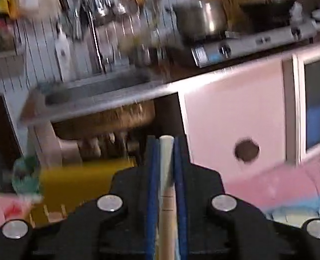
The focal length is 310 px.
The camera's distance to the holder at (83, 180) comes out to 0.31 metres.
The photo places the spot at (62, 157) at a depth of 1.65 metres.
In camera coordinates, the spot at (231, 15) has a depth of 1.56 metres.
